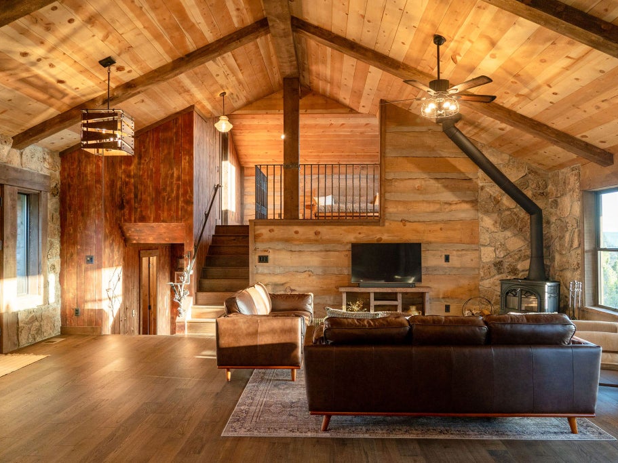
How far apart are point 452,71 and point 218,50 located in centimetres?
294

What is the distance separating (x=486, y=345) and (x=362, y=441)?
111cm

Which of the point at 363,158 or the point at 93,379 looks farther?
the point at 363,158

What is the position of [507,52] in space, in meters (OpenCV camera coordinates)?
(1.94, -1.76, 4.36)

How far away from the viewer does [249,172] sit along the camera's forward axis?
423 inches

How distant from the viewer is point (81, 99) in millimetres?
5447

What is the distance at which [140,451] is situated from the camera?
2.97 m

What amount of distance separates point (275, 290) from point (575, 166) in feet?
15.7

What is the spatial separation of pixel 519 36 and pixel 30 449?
201 inches

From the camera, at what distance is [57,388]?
14.0ft

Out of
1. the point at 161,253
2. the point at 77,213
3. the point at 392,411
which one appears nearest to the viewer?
the point at 392,411

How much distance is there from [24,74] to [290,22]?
297 cm

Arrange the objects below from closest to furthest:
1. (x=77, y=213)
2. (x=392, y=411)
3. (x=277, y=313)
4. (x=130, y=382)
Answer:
1. (x=392, y=411)
2. (x=130, y=382)
3. (x=277, y=313)
4. (x=77, y=213)

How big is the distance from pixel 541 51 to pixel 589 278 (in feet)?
11.0

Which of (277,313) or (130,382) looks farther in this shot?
(277,313)

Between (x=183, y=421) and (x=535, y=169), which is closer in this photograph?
(x=183, y=421)

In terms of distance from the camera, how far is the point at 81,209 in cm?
691

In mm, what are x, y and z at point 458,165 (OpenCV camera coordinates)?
(2453, -1082, 7303)

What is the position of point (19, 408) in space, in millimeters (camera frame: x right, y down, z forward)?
(-2440, 1491, 3746)

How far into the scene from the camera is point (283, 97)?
7.63 metres

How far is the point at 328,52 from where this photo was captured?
253 inches

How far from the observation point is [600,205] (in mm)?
5970

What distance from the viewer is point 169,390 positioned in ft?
13.7
